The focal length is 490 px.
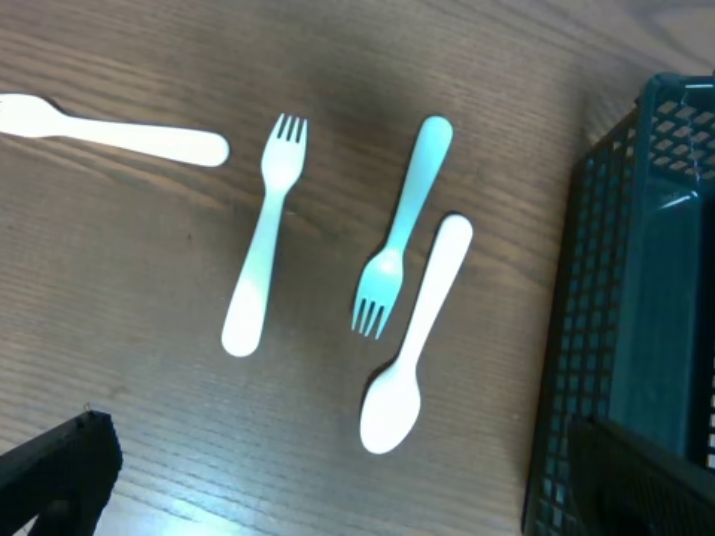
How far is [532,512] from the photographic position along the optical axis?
0.963 feet

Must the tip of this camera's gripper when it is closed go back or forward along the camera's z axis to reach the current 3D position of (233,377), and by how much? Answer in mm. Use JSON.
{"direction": "forward", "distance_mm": 191}

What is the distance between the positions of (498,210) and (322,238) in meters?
0.12

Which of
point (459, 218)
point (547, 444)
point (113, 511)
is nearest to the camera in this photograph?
point (113, 511)

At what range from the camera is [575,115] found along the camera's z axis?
36.3cm

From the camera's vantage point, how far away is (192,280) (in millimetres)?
293

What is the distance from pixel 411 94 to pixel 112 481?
31.1 cm

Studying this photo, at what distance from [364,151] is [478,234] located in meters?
0.10

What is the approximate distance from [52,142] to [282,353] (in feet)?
0.64

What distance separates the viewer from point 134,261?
289 mm

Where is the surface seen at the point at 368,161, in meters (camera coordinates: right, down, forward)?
(0.007, -0.072, 0.327)

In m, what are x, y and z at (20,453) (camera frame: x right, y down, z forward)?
(-0.052, 0.029, 0.072)

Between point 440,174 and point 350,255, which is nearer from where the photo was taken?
point 350,255

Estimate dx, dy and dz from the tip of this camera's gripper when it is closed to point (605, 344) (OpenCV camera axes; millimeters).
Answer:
(133, 6, 160)

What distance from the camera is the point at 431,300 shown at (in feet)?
1.03

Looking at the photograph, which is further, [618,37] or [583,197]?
[618,37]

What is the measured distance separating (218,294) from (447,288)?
14.6cm

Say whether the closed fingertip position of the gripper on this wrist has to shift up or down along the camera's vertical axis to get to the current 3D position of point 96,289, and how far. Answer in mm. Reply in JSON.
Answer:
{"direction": "up", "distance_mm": 21}

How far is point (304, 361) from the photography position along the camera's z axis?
0.968 ft

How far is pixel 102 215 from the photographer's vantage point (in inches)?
11.42

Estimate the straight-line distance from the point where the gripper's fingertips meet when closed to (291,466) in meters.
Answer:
0.21

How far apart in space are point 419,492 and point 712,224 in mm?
276

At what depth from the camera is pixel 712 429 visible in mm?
311

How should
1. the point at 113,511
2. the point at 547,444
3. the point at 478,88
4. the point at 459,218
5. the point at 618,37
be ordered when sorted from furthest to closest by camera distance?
1. the point at 618,37
2. the point at 478,88
3. the point at 459,218
4. the point at 547,444
5. the point at 113,511

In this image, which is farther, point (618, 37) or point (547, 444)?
point (618, 37)

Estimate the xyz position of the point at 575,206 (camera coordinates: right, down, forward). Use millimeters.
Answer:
(148, -42, 333)

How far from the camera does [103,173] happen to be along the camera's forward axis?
0.29 metres
